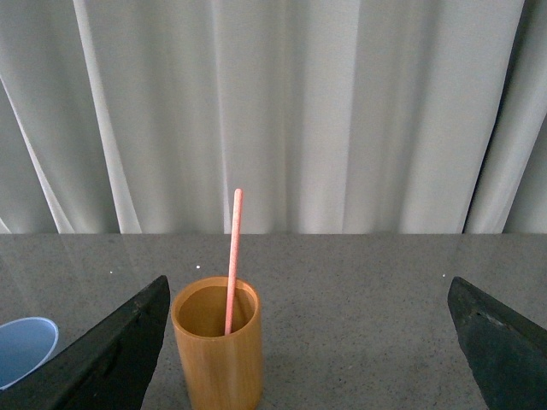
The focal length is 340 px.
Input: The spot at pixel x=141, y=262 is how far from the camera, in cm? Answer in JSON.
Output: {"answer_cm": 57}
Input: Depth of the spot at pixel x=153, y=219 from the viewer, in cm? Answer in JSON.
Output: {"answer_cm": 63}
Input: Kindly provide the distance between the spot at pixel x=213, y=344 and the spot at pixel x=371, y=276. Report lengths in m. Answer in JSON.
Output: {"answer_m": 0.33}
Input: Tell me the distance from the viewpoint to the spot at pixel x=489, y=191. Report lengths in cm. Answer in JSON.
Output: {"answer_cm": 59}
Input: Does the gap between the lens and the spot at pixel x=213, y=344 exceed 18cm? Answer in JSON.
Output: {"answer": true}
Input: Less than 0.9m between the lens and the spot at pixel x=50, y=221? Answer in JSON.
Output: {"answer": true}
